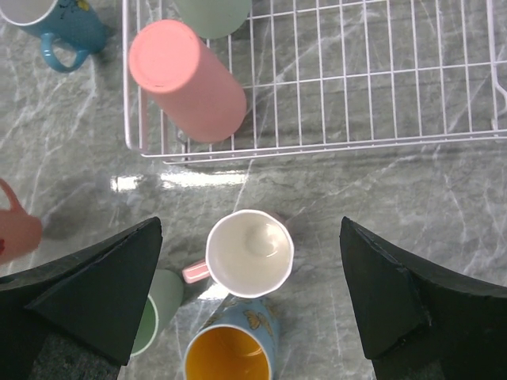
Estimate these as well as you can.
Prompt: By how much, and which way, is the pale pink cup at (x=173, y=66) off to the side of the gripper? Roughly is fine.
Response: left 62 mm

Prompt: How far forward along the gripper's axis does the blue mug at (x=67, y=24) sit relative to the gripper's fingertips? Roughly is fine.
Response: 298 mm

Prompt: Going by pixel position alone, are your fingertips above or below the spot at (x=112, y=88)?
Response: below

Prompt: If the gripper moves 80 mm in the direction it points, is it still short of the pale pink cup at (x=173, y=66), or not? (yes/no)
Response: yes

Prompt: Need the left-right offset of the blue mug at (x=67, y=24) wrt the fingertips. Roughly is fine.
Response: left 223 mm

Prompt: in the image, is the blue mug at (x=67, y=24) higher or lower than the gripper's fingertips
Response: higher

